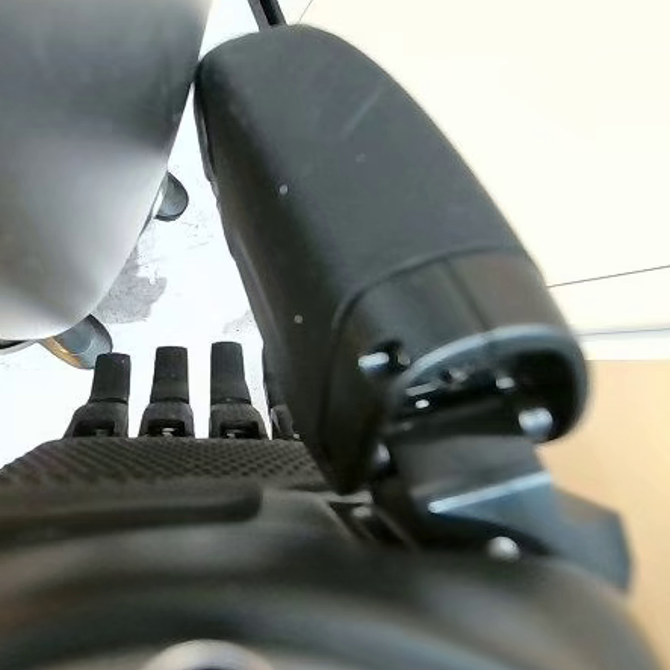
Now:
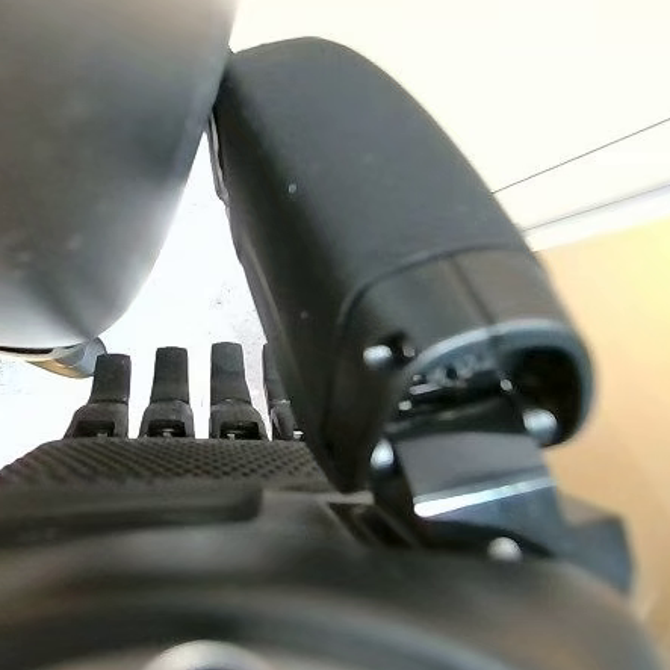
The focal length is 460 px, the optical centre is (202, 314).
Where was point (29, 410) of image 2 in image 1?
[23, 386]
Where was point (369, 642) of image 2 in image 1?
on the gripper
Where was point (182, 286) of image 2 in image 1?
[202, 304]
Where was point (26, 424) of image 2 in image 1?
[16, 399]
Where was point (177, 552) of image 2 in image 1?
on the gripper
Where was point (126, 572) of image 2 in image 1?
on the gripper
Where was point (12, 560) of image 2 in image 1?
on the gripper
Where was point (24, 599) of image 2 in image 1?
on the gripper
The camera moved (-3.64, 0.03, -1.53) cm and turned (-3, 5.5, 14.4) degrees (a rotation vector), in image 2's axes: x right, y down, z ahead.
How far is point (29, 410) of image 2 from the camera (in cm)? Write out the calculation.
Match in image 1: (23, 386)
Lens distortion: small
Without the rotation = (23, 386) rotated by (3, -5.5, -14.4) degrees = (-6, 413)
Shift in x = -6 - 29 = -35 px
Pixels from centre = -6 - 202 = -208 px
Depth = (focal length * move right - pixels from centre * move ahead) / shift = (460 * (-3.64) - (-208) * (-1.53)) / (-35) = (-1674.4 - 318.24) / (-35) = -1992.64 / (-35) = 56.9 cm
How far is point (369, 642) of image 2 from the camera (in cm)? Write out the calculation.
Match in image 1: it moves with the camera, so can't triangulate
Depth by eye ≈ 4.1 cm
